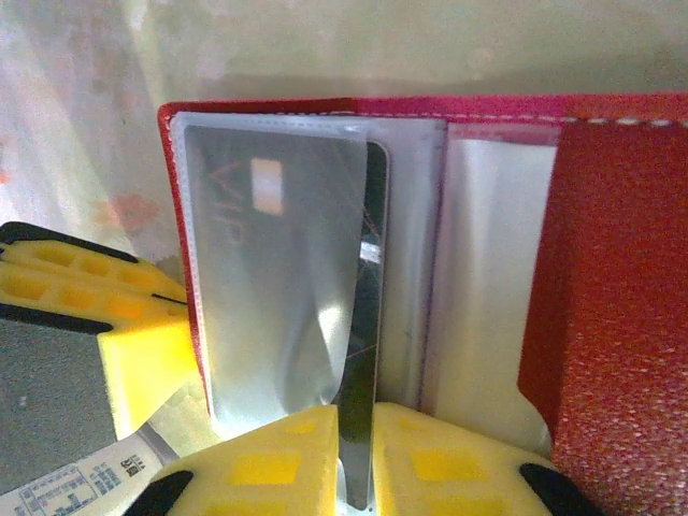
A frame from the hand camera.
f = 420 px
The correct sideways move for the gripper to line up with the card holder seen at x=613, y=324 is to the right.
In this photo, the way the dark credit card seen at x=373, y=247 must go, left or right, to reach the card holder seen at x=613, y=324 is right.
